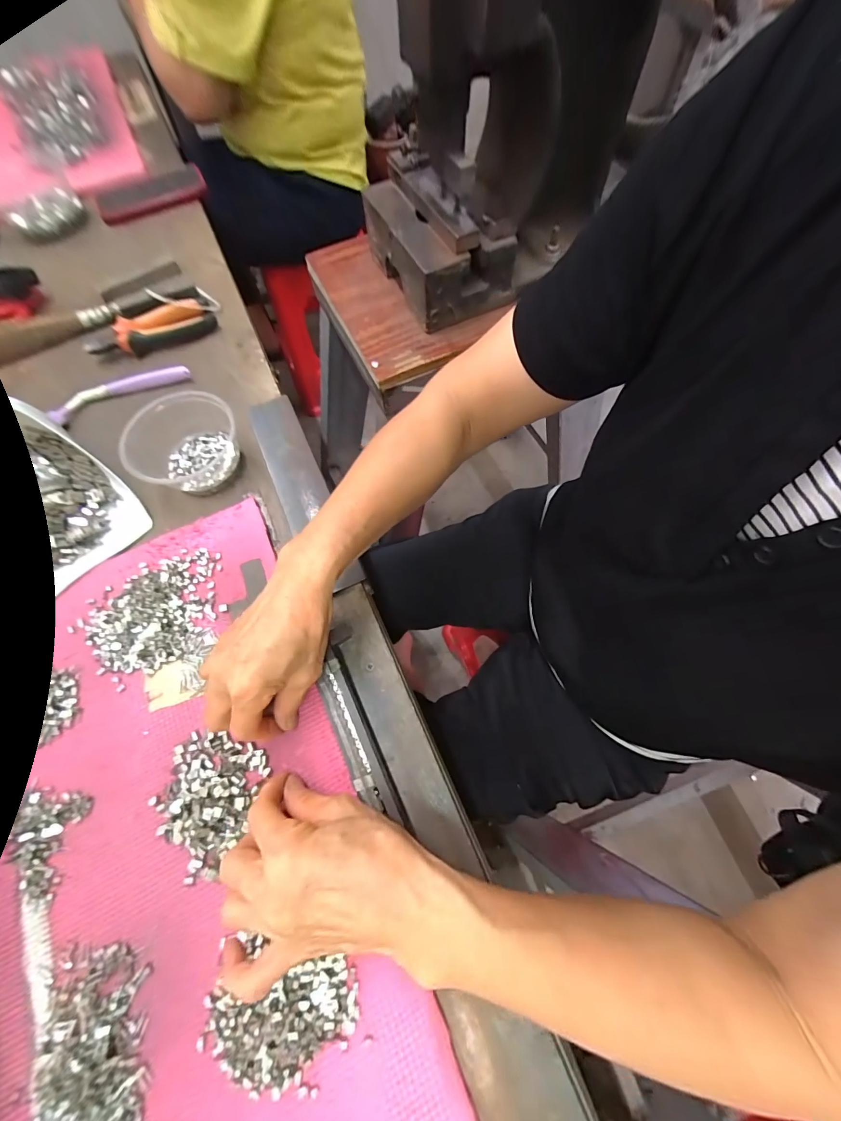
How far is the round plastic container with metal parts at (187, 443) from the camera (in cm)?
38.7
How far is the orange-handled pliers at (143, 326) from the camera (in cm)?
47.7
